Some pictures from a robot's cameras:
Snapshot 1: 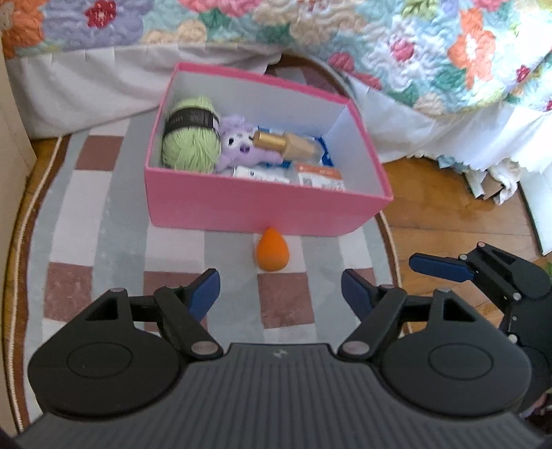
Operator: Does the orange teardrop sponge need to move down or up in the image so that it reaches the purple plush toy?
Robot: up
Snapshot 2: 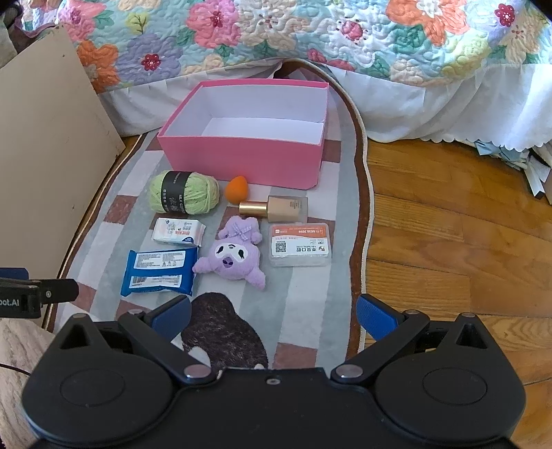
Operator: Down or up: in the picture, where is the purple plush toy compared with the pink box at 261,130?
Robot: down
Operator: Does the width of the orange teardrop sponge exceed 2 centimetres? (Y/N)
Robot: Y
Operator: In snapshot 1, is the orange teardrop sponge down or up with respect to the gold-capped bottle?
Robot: down
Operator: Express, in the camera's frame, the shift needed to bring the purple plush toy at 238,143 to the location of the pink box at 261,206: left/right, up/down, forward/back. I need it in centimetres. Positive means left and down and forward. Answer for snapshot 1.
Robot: (-3.8, 9.1, -7.5)
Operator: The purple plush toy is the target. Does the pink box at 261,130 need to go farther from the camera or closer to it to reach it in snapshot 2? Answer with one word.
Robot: closer
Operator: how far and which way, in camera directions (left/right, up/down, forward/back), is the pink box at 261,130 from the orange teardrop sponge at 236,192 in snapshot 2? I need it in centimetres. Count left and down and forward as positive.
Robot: (-3.5, -16.1, 11.1)
